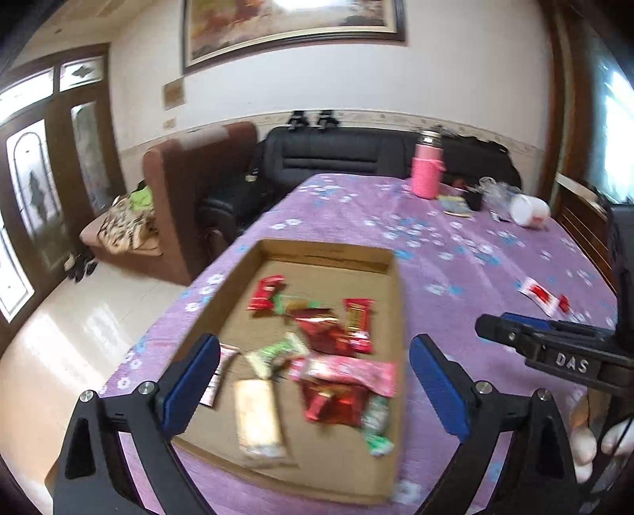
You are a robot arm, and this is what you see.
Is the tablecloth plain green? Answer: No, it's purple with flowers.
Please report the distance between the lens and the black sofa near (x=337, y=155). Answer: 1.461 meters.
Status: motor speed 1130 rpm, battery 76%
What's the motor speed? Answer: The motor speed is 1130 rpm.
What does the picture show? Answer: A gripper is at a table in a living room, where wrapped sweets lie in an open cardboard box.
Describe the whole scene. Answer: A table with a purple floral cloth holds a shallow cardboard box of wrapped sweets, with a pink bottle and other small items behind it. Black gripper jaws with blue pads reach in from the bottom and right. Behind the table are a black sofa, a brown armchair, a framed picture and a dark door with glass panels.
How far away does point (x=164, y=264) sit from the point where this was shot? Answer: 1.406 meters.
Quick one: the shallow cardboard box near (x=395, y=301) nearer the lens than the pink bottle near (x=426, y=176)? (yes/no) Answer: Yes.
Along the viewing direction, how far away is the brown armchair near (x=190, y=190)? Answer: 1.221 meters.
